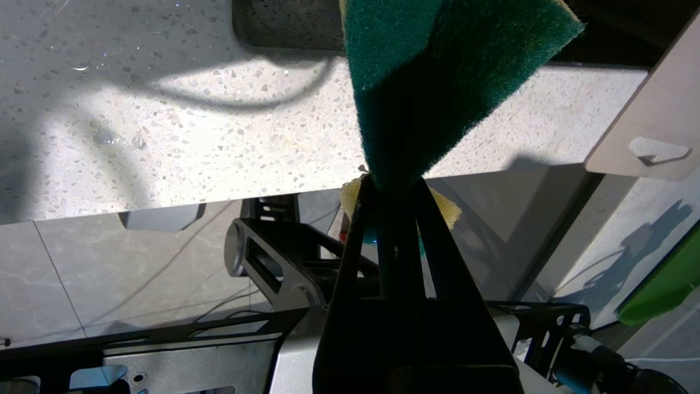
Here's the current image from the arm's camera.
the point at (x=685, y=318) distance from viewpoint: 0.94 m
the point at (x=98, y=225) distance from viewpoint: 1.22 m
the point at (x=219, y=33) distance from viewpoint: 0.20 m
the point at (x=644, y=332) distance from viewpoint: 0.95 m
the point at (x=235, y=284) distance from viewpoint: 1.50 m
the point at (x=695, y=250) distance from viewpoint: 0.73 m
